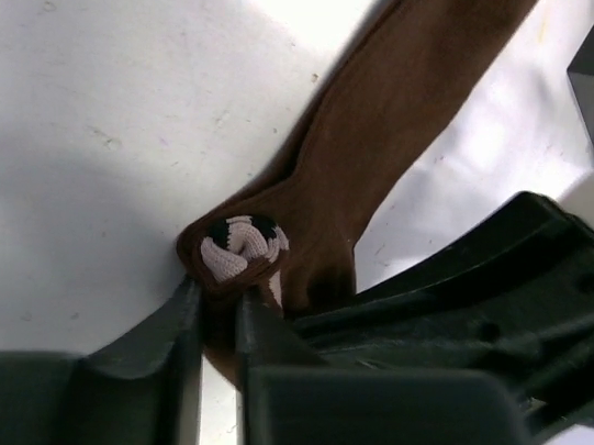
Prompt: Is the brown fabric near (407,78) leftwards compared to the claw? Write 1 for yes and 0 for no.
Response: 0

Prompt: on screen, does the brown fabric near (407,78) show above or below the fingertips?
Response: above

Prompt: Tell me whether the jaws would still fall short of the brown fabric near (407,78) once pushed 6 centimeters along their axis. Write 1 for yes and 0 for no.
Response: 1

